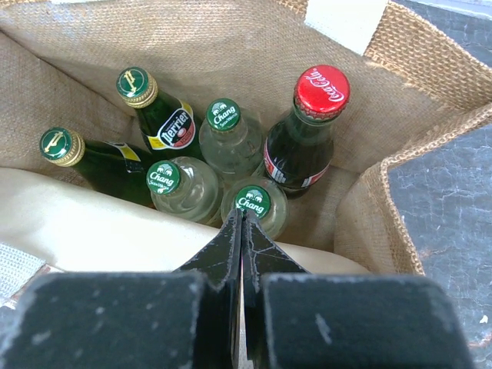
Measuring in pixels up from the bottom edge of the photo, is the red cap at pixel (321, 94) at a lesser height than the Coca-Cola bottle at pixel (297, 153)? no
To slide the Coca-Cola bottle at pixel (297, 153) away from the Perrier bottle at pixel (170, 126), which way should I push it, left or right, from the camera's view? right
If pixel size alone were used to judge real size, would that method underestimate or overestimate the Perrier bottle at pixel (170, 126) relative to the red cap at pixel (321, 94)? underestimate
The Perrier bottle at pixel (170, 126) gets reached by a sideways scan starting at the image centre if the scan goes which way, right or left? left
Would shoving the red cap at pixel (321, 94) leftward bring it closer to the middle of the picture? yes
Moving the red cap at pixel (321, 94) which way, right or left, would make it less off-centre in the picture? left
